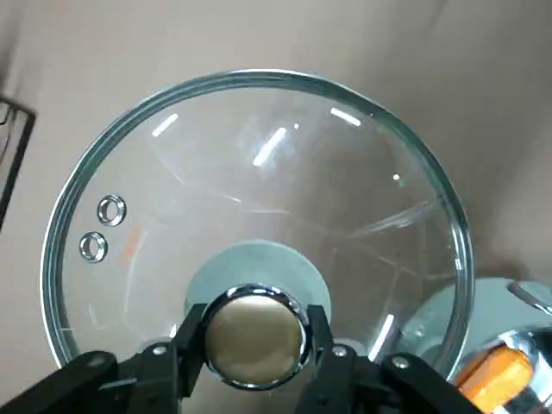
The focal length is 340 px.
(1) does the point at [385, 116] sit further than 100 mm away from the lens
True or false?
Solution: true
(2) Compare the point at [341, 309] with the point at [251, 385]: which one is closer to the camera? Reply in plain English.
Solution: The point at [341, 309] and the point at [251, 385] differ in depth, and the closer of them is the point at [251, 385].
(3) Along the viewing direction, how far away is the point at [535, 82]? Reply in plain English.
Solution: The point at [535, 82] is at a depth of 428 mm.
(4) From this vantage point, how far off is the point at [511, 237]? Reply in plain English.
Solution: The point at [511, 237] lies at roughly 468 mm from the camera.
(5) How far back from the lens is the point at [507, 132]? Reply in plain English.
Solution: From where the picture was taken, the point at [507, 132] is about 440 mm away.
